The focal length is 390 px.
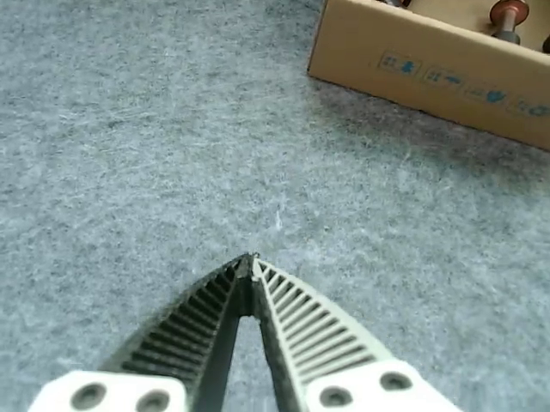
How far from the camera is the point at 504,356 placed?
16.5 centimetres

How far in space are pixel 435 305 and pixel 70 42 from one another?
0.230m

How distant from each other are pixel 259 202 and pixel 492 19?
190mm

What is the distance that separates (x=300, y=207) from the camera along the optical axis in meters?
0.185

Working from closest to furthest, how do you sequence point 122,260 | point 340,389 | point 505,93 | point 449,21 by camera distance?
point 340,389
point 122,260
point 505,93
point 449,21

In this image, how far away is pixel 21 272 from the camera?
0.532ft

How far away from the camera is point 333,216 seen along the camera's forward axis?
18.4cm

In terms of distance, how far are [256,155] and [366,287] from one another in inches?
3.23

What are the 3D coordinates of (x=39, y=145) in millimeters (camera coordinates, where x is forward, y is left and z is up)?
(186, 113, 29)

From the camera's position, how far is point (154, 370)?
0.081m

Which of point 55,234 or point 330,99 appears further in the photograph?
point 330,99

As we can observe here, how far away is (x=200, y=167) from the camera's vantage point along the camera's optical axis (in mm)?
189

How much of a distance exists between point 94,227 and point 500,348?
0.184 m

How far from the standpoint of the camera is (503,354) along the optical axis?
16.5 cm

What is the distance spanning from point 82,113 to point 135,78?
3.3cm

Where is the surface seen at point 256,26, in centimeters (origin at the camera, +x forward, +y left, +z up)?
(23.1, 1.1, 10.7)

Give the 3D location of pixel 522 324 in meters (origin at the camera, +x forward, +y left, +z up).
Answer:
(0.172, -0.109, -0.053)

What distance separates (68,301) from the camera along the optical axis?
15.9cm

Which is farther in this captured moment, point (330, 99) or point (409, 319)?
point (330, 99)

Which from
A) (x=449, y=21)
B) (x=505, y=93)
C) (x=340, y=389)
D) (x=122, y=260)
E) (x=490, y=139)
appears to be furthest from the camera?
(x=449, y=21)

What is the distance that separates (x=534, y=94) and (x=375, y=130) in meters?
0.074

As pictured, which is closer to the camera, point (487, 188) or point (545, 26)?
point (487, 188)

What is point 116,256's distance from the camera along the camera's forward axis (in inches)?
6.62
